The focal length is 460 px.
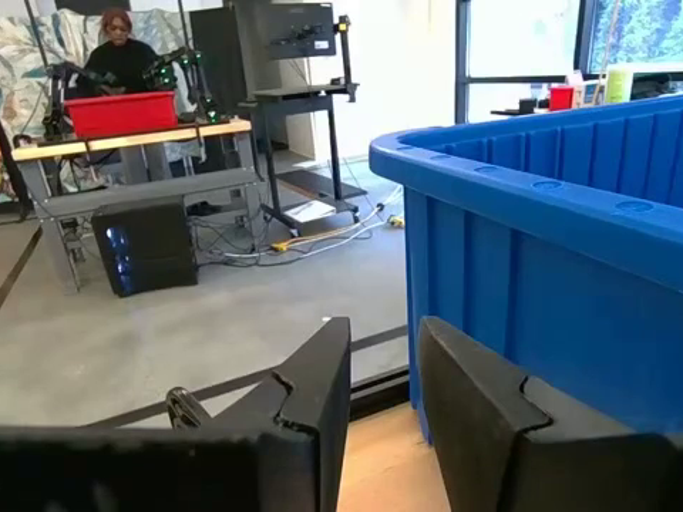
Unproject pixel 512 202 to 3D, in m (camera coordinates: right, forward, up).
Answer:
(0.057, 0.153, 0.018)

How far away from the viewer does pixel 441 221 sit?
23.1 centimetres

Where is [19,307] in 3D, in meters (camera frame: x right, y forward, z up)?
(-1.868, 2.636, -0.301)

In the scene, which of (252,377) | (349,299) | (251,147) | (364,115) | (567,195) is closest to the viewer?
(567,195)

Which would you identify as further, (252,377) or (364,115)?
(364,115)

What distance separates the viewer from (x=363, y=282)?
2579 mm

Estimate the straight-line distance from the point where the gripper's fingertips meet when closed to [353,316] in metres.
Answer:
2.139

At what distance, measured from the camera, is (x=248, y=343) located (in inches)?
81.59

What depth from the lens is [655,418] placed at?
5.51 inches

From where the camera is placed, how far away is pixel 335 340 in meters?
0.090

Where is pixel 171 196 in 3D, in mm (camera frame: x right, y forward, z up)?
(-996, 2692, 345)

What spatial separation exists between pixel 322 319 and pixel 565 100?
5.635 feet

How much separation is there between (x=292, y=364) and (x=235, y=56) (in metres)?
3.453

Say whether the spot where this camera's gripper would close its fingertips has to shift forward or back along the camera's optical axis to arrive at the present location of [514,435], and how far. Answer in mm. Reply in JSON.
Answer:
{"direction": "back", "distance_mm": 50}

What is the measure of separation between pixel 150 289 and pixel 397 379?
2.603m

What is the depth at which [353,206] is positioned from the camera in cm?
357.1

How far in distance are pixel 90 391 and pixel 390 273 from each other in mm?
1593

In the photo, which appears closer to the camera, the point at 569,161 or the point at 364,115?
the point at 569,161

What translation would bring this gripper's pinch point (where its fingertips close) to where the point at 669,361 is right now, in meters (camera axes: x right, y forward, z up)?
(0.084, 0.021, -0.010)

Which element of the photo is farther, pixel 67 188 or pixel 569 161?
pixel 67 188

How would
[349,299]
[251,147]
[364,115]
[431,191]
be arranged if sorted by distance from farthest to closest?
[364,115] → [251,147] → [349,299] → [431,191]

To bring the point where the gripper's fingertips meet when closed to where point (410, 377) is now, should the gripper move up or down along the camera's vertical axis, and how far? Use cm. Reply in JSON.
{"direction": "down", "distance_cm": 6.8}

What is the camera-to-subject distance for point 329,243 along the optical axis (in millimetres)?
3181

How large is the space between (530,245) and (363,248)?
2.872m

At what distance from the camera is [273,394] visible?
68 millimetres

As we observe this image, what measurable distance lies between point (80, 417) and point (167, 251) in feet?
3.729

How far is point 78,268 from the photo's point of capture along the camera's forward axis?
3123 millimetres
